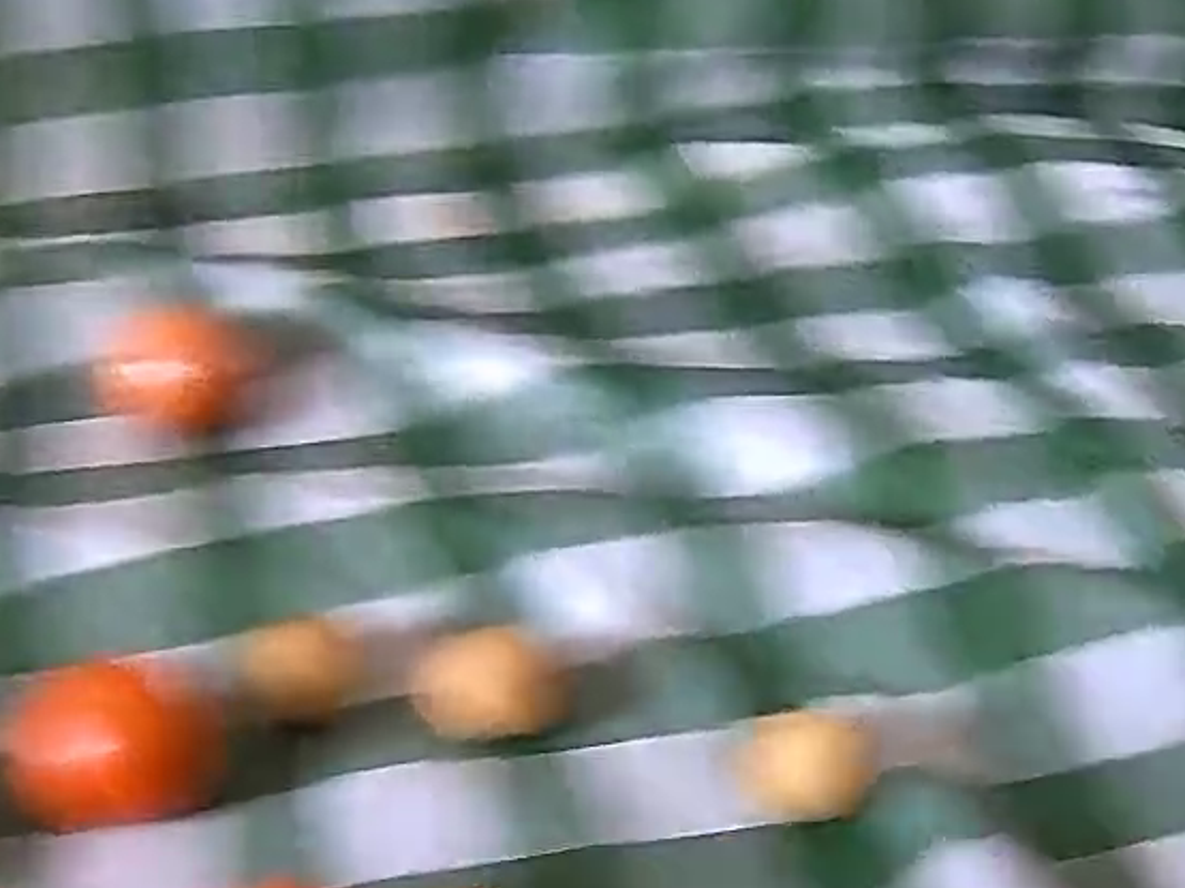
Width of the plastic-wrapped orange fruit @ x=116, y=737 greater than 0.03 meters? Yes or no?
Yes.

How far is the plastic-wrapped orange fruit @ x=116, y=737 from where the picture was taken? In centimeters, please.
33.6 centimeters.

